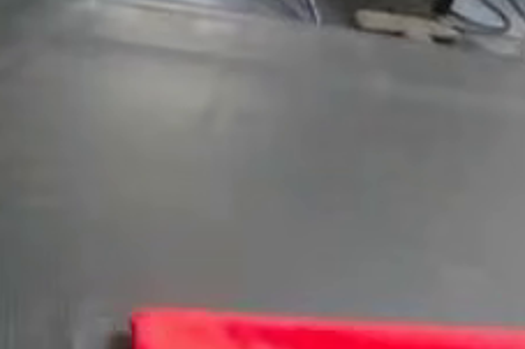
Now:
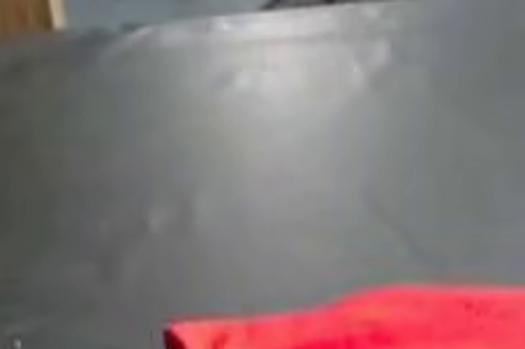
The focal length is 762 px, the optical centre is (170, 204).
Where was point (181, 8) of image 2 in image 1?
out of view
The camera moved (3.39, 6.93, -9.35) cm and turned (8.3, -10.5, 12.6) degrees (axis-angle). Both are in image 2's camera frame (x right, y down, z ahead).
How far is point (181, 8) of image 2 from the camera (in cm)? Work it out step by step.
In image 1: out of view, so can't triangulate
Estimated depth ~ 270.2 cm
